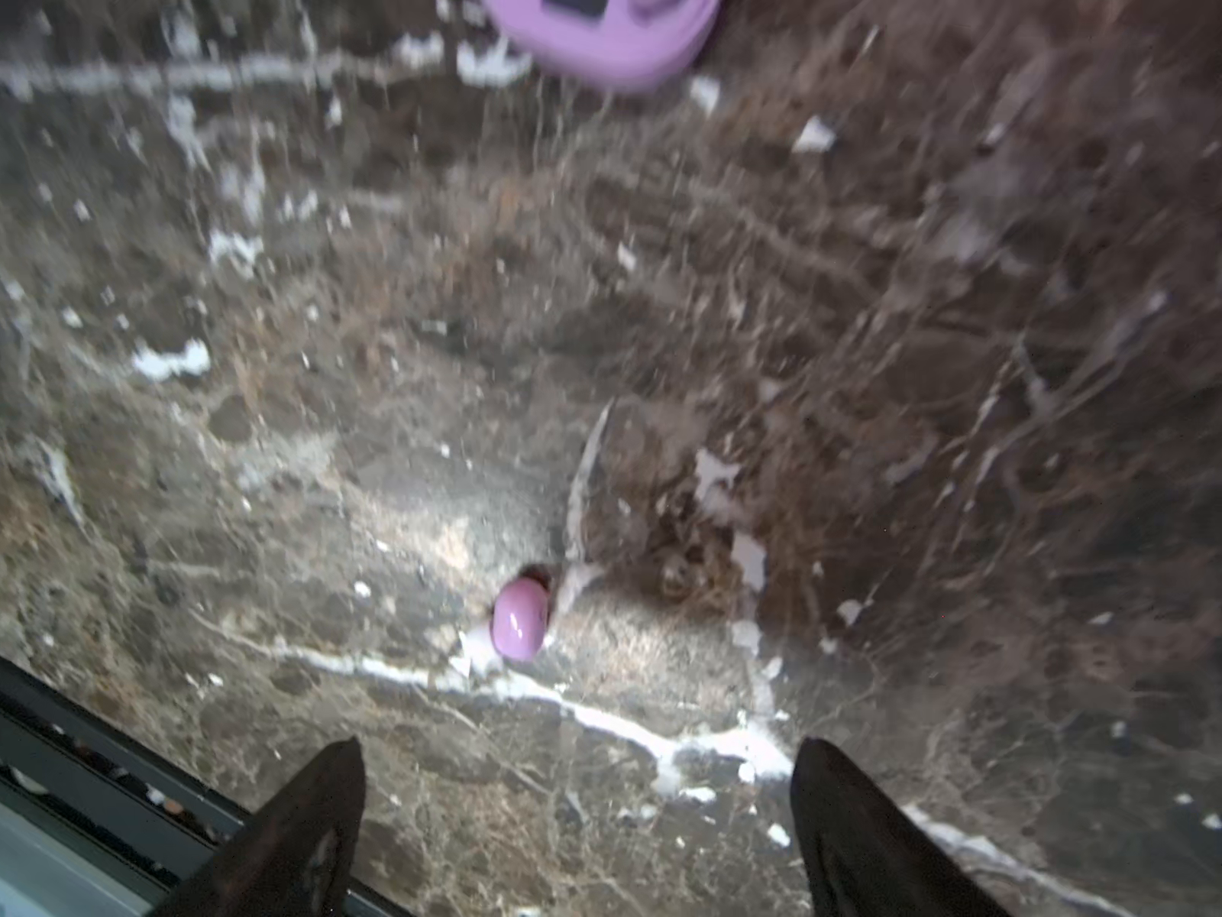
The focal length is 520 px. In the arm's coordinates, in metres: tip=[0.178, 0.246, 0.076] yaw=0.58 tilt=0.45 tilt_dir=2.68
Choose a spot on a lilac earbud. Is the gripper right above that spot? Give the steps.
Lilac earbud: at (521, 606)
Going straight down, the gripper lands at: (615, 639)
Offset right in the image: about -0.025 m
Offset up in the image: about 0.011 m
Image right, in the arm's axes = (cos(yaw), sin(yaw)) = (cos(0.58), sin(0.58)) = (0.836, 0.548)
Image up, in the arm's axes = (-sin(yaw), cos(yaw)) = (-0.548, 0.836)
Move = offset right * image right + offset up * image up = -0.025 * (0.836, 0.548) + 0.011 * (-0.548, 0.836) = (-0.027, -0.005) m
New position = tip + move = (0.178, 0.246) + (-0.027, -0.005) = (0.151, 0.241) m
Distance to move = sqrt((-0.027)^2 + (-0.005)^2) = 0.027 m
Lined up (within 0.02 m)? 0.027 >= 0.02, so no
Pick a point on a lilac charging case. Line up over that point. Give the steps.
Lilac charging case: at (617, 43)
Going straight down, the gripper lands at: (615, 639)
Offset right in the image: about 0.004 m
Offset up in the image: about 0.139 m
Image right, in the arm's axes = (cos(yaw), sin(yaw)) = (cos(0.58), sin(0.58)) = (0.836, 0.548)
Image up, in the arm's axes = (-sin(yaw), cos(yaw)) = (-0.548, 0.836)
Move = offset right * image right + offset up * image up = 0.004 * (0.836, 0.548) + 0.139 * (-0.548, 0.836) = (-0.073, 0.118) m
New position = tip + move = (0.178, 0.246) + (-0.073, 0.118) = (0.105, 0.364) m
Distance to move = sqrt((-0.073)^2 + 0.118^2) = 0.139 m
Lined up to begin with (within 0.02 m)? 0.139 >= 0.02, so no
